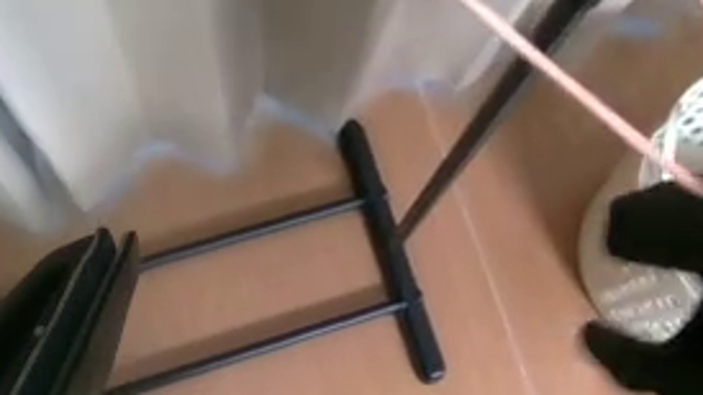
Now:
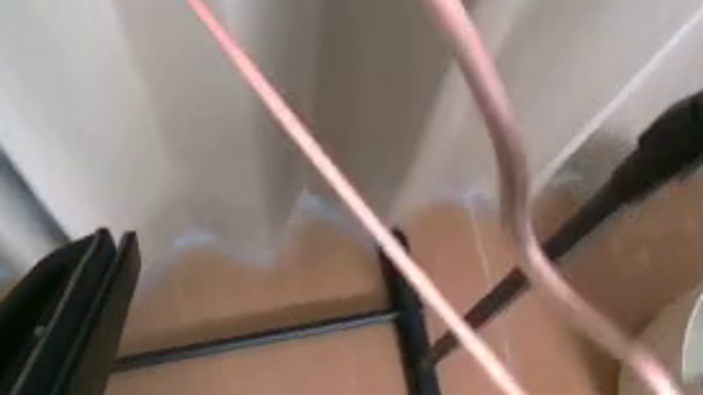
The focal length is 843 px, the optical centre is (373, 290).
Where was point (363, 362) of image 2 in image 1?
[333, 250]
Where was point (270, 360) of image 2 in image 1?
[244, 258]
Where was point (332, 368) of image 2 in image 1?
[304, 259]
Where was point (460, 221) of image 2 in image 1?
[413, 107]
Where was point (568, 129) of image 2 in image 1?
[504, 7]
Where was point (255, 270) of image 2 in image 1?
[217, 174]
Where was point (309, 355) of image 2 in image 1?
[280, 250]
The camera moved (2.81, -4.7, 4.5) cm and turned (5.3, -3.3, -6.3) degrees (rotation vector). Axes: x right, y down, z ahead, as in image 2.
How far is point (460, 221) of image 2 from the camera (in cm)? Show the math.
In image 1: (413, 107)
Lens distortion: small
Without the rotation = (413, 107) rotated by (-5.3, 3.3, 6.3) degrees = (476, 194)
Disparity in y = 194 - 221 = -27 px
Pixels from centre = 194 - 290 = -96 px
Depth = (focal length * move down - pixels from centre * move ahead) / disparity = (843 * (-4.7) - (-96) * 4.5) / (-27) = (-3962.1 - (-432)) / (-27) = -3530.1 / (-27) = 130.7 cm
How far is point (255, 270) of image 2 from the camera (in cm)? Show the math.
In image 1: (217, 174)
Lens distortion: small
Without the rotation = (217, 174) rotated by (-5.3, 3.3, 6.3) degrees = (277, 240)
Disparity in y = 240 - 270 = -30 px
Pixels from centre = 240 - 290 = -50 px
Depth = (focal length * move down - pixels from centre * move ahead) / disparity = (843 * (-4.7) - (-50) * 4.5) / (-30) = (-3962.1 - (-225)) / (-30) = -3737.1 / (-30) = 124.6 cm
